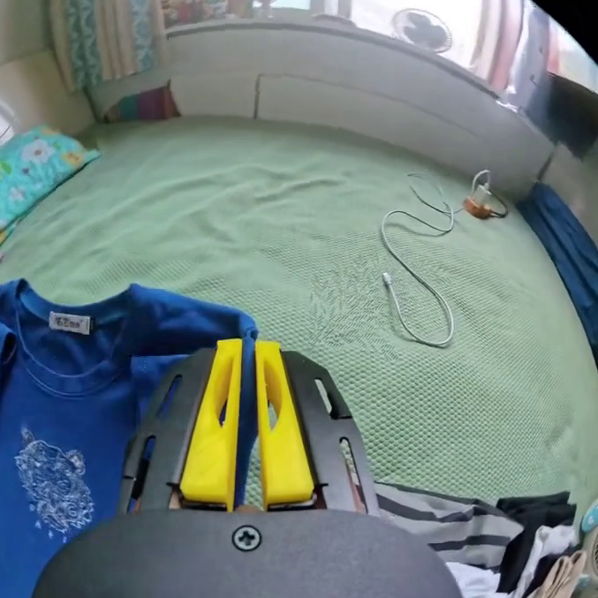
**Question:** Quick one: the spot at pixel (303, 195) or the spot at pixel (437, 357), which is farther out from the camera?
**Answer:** Of the two, the spot at pixel (437, 357) and the spot at pixel (303, 195), the farther is the spot at pixel (303, 195).

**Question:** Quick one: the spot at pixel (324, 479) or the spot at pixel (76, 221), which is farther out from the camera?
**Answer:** Of the two, the spot at pixel (76, 221) and the spot at pixel (324, 479), the farther is the spot at pixel (76, 221).

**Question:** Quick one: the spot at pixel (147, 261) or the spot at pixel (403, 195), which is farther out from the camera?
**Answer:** Of the two, the spot at pixel (403, 195) and the spot at pixel (147, 261), the farther is the spot at pixel (403, 195).

